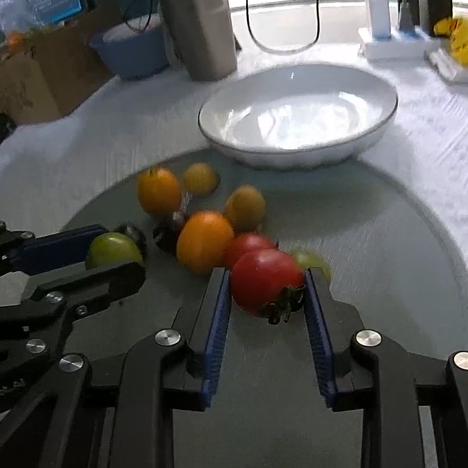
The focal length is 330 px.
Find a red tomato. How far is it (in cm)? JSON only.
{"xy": [260, 278], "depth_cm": 11.1}
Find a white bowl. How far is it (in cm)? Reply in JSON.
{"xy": [303, 113], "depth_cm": 30.4}
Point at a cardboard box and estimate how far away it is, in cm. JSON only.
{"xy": [43, 83], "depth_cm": 38.9}
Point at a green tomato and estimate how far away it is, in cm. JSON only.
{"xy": [113, 247], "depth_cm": 14.6}
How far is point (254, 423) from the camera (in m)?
0.123
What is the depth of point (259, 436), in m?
0.118
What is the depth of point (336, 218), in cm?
20.7
